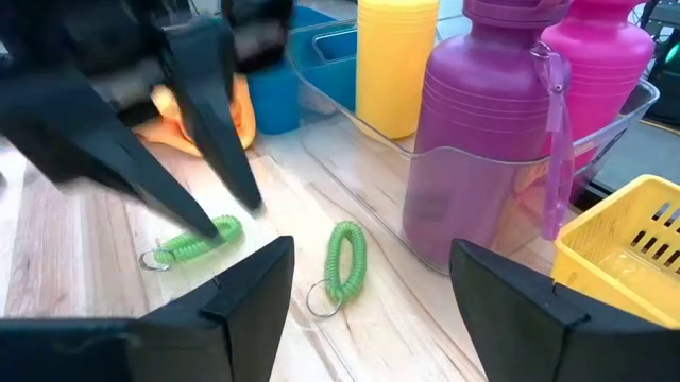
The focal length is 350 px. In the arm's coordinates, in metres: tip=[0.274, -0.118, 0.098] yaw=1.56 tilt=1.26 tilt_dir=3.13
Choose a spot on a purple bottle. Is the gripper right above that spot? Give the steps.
Purple bottle: at (474, 126)
Spot straight below the gripper: below the picture
Gap right in the picture ≈ 0.056 m
Gap up in the picture ≈ 0.081 m
Picture right, in the arm's axes = (cos(yaw), sin(yaw)) = (cos(1.56), sin(1.56)) = (0.011, 1.000)
Picture up, in the arm's axes = (-sin(yaw), cos(yaw)) = (-1.000, 0.011)
Move = gap right * picture right + gap up * picture up = 0.056 * (0.011, 1.000) + 0.081 * (-1.000, 0.011) = (-0.080, 0.057) m
Goal = tip + move = (0.274, -0.118) + (-0.080, 0.057) = (0.194, -0.061) m
Distance to move = sqrt((-0.080)^2 + 0.057^2) = 0.098 m
Lined up (within 0.02 m)? 0.098 >= 0.02, so no
